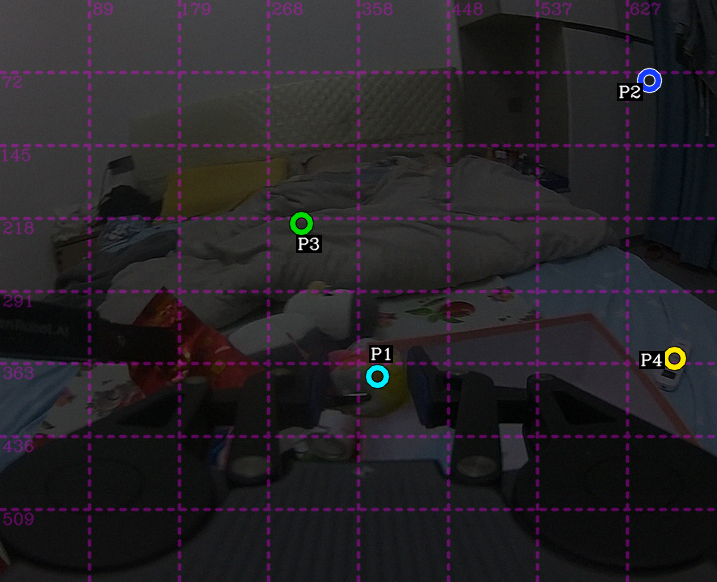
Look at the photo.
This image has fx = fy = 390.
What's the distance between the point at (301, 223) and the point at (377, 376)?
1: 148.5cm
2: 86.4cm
2
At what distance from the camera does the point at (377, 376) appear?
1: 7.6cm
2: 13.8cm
2
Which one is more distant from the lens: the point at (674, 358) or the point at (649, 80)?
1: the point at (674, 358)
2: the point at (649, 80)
2
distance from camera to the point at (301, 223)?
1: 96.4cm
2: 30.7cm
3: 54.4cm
1
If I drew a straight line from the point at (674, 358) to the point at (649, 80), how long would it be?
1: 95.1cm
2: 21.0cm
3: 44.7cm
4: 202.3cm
4
